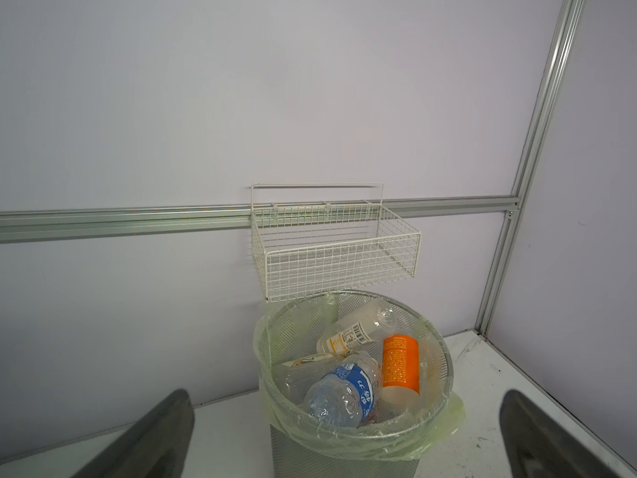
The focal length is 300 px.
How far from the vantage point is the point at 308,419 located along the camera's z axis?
12.39 inches

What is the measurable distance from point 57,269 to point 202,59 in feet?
1.221

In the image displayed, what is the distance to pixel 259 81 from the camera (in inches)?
19.52

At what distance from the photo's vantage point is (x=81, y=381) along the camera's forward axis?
0.590m

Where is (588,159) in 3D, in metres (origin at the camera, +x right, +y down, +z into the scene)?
(0.607, -0.167, 0.623)

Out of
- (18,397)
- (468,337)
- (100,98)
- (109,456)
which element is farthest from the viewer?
(468,337)

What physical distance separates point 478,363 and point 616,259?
39.1 cm

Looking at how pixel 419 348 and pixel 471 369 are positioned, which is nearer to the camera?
pixel 419 348

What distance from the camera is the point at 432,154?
2.130 feet

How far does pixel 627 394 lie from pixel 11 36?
117.9cm

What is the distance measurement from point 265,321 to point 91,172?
1.061ft

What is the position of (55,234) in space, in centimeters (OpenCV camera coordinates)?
(-37.4, -0.7, 48.2)

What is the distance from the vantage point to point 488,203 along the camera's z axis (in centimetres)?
74.2

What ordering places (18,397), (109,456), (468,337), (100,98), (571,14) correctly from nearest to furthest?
(109,456) → (100,98) → (18,397) → (571,14) → (468,337)

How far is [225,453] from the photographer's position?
0.580m

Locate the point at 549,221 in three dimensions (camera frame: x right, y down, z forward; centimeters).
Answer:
(58.8, -4.1, 71.6)

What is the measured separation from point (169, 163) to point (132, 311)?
0.842 ft

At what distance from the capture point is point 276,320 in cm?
47.1

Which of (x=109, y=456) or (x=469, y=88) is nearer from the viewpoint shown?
(x=109, y=456)

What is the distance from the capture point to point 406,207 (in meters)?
0.664

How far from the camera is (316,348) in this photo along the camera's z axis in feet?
1.764

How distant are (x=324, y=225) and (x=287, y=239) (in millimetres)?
80

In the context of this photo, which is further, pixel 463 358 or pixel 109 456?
pixel 463 358
